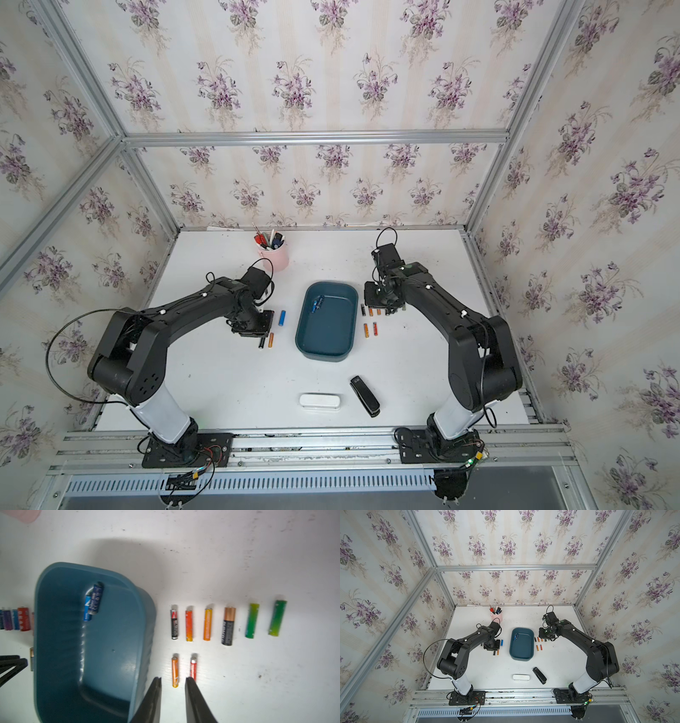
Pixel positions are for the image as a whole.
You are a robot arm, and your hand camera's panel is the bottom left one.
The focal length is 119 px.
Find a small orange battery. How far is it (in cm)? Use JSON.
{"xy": [175, 670], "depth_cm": 18.4}
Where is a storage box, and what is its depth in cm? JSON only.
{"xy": [73, 657], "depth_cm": 22.2}
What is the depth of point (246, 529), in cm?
15.2
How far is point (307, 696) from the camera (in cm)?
15.6
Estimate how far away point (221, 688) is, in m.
0.18
